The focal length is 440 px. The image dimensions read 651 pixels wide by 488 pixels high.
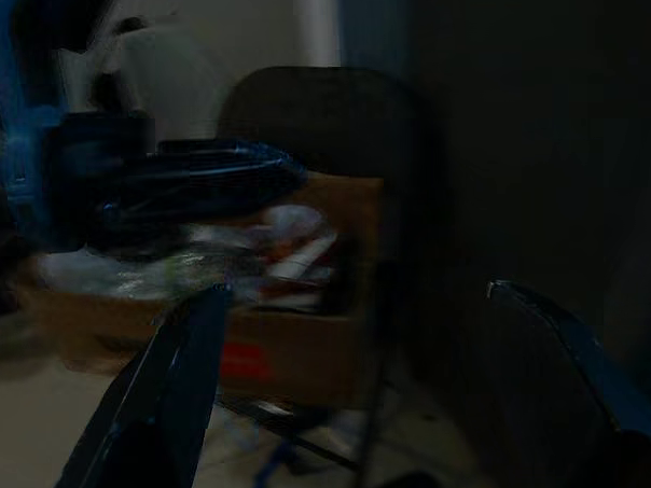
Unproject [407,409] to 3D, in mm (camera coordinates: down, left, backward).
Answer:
(343, -170, -911)

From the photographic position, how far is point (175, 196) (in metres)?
0.16

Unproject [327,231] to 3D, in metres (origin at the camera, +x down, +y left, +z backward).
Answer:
(-0.019, -0.002, -0.627)

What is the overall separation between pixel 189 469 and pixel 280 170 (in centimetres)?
11.9

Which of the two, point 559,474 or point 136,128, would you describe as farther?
point 136,128

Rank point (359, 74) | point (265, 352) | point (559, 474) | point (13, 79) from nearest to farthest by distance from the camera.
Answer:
point (559, 474) → point (13, 79) → point (265, 352) → point (359, 74)

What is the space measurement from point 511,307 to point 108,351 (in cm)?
59.4

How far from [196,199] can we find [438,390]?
0.86 m

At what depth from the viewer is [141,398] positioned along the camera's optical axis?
7.0 cm

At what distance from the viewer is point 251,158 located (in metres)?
0.17

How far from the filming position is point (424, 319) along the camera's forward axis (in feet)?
2.96

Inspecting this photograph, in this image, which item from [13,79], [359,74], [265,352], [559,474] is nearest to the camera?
[559,474]

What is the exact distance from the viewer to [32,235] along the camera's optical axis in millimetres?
172

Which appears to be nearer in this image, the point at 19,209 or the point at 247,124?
the point at 19,209

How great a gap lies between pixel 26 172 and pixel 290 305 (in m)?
0.40

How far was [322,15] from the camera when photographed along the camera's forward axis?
0.78m

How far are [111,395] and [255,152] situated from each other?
115 mm

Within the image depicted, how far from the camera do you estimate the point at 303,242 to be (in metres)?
0.62

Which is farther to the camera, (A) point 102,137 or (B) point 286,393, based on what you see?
(B) point 286,393

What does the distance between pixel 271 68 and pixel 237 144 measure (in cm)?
68.7

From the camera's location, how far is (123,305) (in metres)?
0.51

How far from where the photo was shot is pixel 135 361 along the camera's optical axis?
77mm

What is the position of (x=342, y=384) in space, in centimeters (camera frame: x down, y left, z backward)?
(16.7, -2.0, -52.7)
